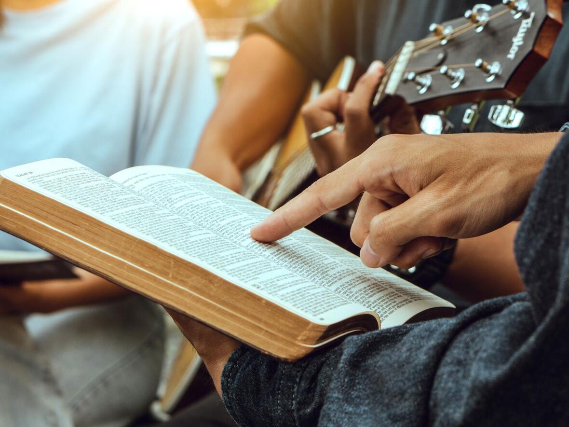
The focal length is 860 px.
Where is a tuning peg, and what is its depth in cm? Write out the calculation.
Position in the image: (506, 116)
Endpoints: (488, 113), (524, 117)
Apparent size = sqrt((524 - 488)**2 + (117 - 113)**2) = 36 px
Actual size ~ 2.4 cm
Depth = focal length * actual size / apparent size = 860 * 2.4 / 36 = 57.3 cm
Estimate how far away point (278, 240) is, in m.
0.50
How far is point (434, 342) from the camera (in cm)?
40.6
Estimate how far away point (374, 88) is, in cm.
66.7
